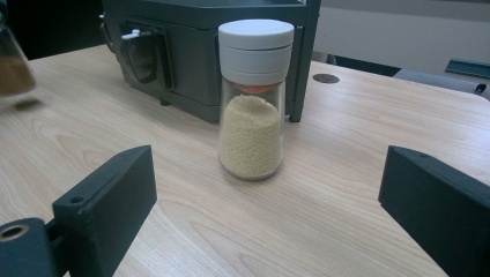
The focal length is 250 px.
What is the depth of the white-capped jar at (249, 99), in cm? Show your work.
Real span ≈ 5.9 cm
Edges: (221, 99), (284, 99)
Span in the image = 284 - 221 = 63 px
Distance = focal length * real span / span in the image = 250 * 5.9 / 63 = 23.4 cm
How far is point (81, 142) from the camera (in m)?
0.32
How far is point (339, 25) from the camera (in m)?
1.46
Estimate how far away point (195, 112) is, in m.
0.36
